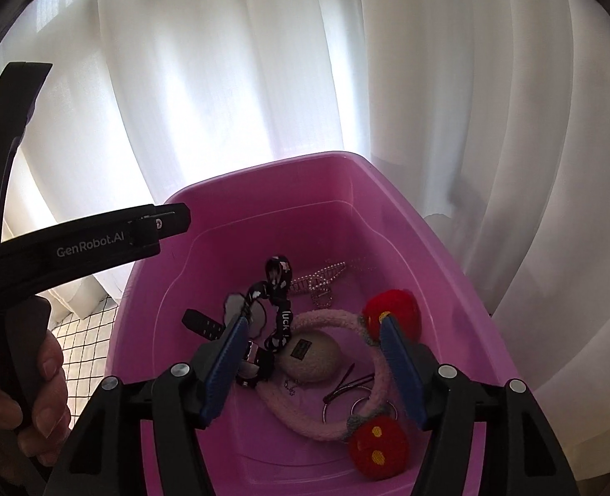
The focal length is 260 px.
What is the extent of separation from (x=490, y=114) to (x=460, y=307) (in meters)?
0.24

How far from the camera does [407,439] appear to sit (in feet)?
0.54

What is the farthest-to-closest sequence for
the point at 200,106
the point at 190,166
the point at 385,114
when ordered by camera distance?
1. the point at 190,166
2. the point at 200,106
3. the point at 385,114

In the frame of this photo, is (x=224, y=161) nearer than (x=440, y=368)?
No

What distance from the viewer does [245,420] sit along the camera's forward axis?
0.834 ft

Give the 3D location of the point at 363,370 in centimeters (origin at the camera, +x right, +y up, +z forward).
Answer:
(7.0, -14.9, 28.2)

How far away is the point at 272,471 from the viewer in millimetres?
205

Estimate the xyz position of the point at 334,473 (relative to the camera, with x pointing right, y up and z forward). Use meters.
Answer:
(0.029, -0.242, 0.196)

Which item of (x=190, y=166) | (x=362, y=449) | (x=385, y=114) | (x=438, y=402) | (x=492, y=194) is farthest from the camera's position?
(x=190, y=166)

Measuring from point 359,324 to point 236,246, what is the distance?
0.20m

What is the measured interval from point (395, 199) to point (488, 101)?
0.595 feet

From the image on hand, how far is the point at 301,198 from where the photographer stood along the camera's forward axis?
32.8 centimetres

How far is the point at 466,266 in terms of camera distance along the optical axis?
0.29m

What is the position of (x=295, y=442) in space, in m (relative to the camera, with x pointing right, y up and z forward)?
(-0.013, -0.219, 0.229)

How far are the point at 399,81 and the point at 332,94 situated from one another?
8.6 cm

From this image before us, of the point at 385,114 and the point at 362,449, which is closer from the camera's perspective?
the point at 362,449

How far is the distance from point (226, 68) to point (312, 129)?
0.14m

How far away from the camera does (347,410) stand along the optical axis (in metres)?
0.25

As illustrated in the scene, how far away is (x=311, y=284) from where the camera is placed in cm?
35.7

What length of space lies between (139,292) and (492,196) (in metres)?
0.35

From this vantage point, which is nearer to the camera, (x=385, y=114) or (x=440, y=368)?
(x=440, y=368)

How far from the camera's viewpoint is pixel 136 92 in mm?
199

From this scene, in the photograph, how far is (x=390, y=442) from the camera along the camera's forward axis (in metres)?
0.16
